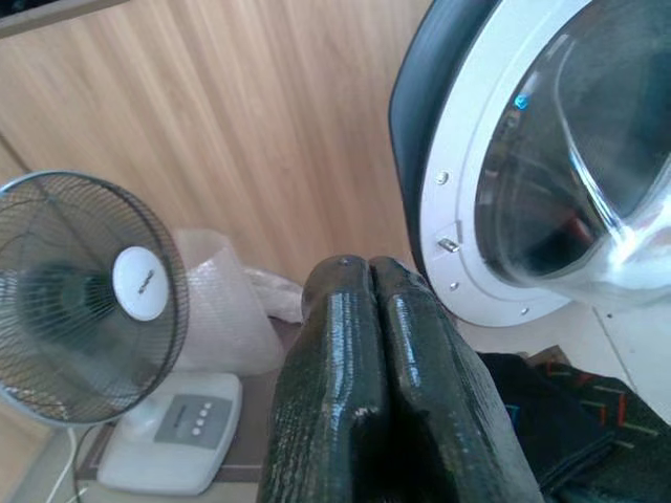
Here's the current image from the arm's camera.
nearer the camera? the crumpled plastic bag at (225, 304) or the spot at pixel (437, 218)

spot at pixel (437, 218)

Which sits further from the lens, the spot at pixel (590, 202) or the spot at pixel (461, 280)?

spot at pixel (461, 280)

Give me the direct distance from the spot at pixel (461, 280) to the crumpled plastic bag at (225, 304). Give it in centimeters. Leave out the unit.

49.7

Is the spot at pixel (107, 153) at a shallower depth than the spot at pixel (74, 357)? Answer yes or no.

no

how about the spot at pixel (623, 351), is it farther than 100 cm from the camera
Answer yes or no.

no

